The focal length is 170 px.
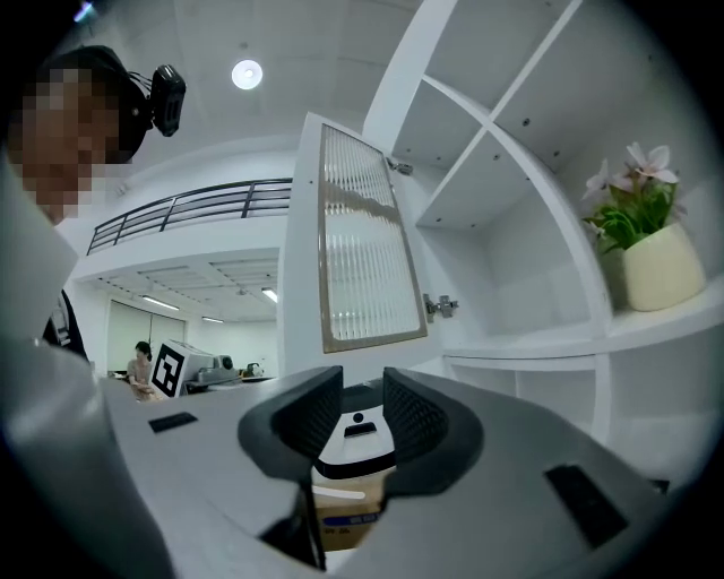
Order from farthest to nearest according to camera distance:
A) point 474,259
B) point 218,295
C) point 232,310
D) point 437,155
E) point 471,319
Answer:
point 232,310, point 218,295, point 437,155, point 474,259, point 471,319

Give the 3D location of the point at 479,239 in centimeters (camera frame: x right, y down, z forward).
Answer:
(35.3, -14.1, 45.5)

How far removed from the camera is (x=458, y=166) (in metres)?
0.247

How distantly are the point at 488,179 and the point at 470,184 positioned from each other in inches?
1.60

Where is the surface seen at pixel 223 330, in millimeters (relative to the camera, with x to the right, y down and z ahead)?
(-4413, 1434, 4446)

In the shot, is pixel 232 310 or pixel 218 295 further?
pixel 232 310

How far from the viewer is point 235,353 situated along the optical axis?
4.332 metres

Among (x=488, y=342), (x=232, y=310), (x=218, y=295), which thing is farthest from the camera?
(x=232, y=310)

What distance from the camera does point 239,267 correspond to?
2.363 meters

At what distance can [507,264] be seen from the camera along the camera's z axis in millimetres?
381

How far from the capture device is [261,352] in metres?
4.552

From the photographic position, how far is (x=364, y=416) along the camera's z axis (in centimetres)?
72.5

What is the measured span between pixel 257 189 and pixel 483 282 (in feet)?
9.973

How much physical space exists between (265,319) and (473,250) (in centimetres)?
556.1

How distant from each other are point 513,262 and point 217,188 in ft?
11.877

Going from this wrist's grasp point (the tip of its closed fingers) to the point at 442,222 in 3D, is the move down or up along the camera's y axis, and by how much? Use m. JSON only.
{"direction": "up", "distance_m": 0.218}

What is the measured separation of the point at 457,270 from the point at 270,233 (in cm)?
201.5

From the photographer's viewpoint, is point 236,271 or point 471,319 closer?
point 471,319

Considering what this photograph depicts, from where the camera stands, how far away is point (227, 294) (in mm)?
3069

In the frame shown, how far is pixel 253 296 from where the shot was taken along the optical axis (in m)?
3.409

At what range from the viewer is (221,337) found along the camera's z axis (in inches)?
171.43

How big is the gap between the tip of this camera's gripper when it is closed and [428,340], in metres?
0.266

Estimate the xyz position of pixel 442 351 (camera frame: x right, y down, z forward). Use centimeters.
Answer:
(16.7, 13.8, 32.7)

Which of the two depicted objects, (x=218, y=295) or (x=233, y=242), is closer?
(x=233, y=242)

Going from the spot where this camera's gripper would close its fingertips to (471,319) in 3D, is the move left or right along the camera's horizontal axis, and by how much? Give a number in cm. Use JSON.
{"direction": "right", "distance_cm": 26.4}

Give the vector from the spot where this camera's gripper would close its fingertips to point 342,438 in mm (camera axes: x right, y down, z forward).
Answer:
(-93, 683, 553)

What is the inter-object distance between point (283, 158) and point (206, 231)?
1.950 m
